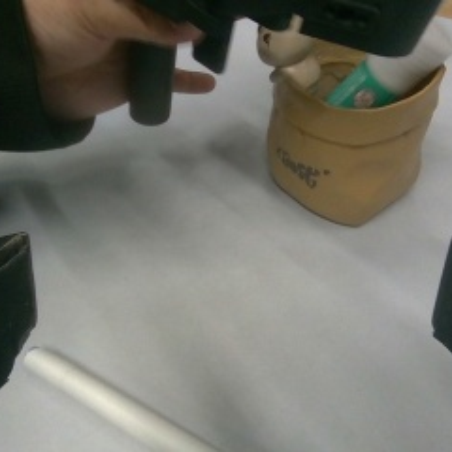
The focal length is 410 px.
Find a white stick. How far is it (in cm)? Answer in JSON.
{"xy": [113, 403], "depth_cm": 17.6}
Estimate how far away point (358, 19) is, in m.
0.131
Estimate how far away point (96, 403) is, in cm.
17.8
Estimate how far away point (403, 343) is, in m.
0.180
